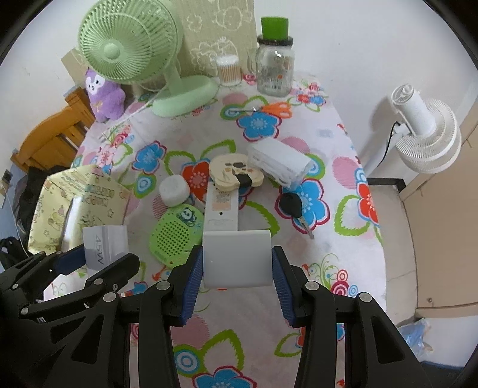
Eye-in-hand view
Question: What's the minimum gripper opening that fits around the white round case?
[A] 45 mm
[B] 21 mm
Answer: [A]

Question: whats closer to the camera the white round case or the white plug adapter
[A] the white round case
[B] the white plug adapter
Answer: [B]

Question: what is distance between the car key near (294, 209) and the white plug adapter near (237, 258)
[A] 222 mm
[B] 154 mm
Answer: [B]

